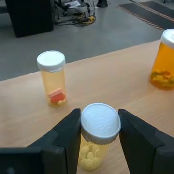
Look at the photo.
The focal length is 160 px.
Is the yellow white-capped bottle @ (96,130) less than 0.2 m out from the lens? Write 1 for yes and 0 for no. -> 1
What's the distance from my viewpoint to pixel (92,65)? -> 245 mm
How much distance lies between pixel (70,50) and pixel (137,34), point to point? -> 1142 mm
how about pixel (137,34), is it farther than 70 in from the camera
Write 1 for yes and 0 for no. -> 1
